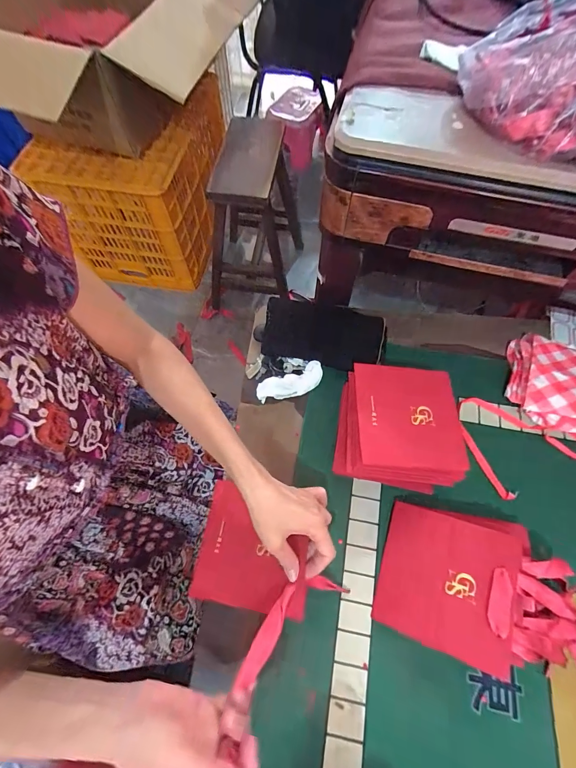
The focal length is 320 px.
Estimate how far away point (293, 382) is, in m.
0.494
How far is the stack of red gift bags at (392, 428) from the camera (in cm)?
44.4
